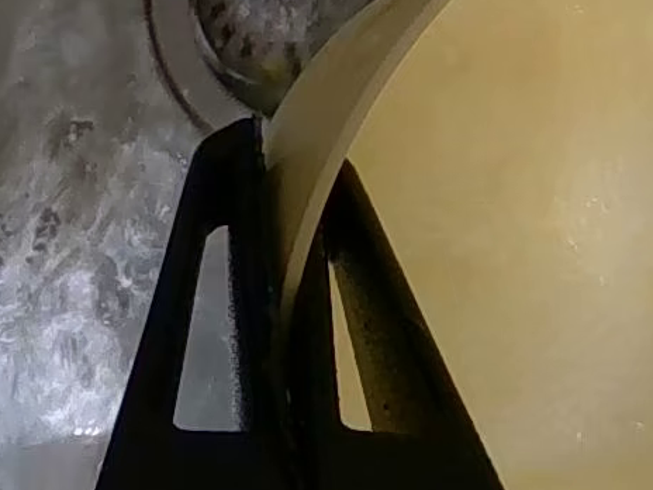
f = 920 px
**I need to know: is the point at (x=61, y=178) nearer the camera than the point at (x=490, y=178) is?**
nope

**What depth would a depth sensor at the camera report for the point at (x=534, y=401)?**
Approximately 17.8 centimeters.

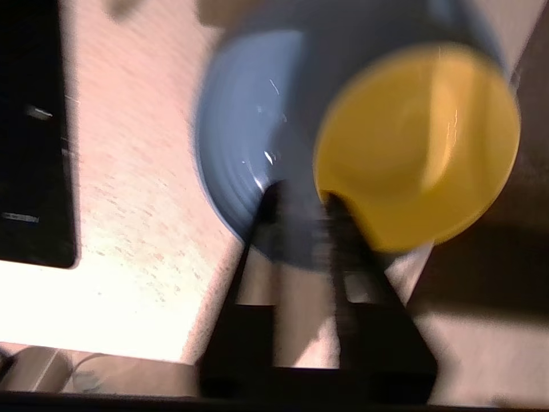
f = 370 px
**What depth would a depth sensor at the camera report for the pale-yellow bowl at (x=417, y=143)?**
Approximately 25.6 centimeters.

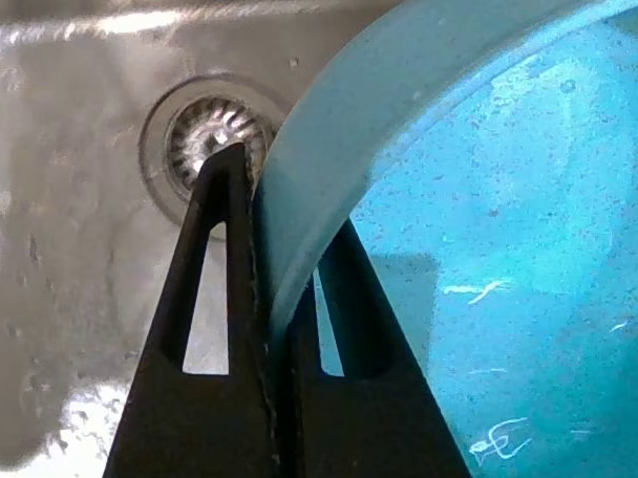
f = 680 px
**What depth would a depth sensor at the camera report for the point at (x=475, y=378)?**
Approximately 16.9 centimeters.

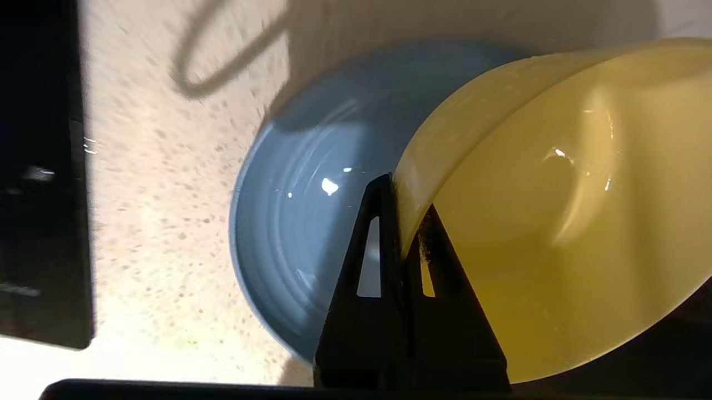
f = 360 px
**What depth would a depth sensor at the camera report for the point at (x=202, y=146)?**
Approximately 18.1 centimeters.

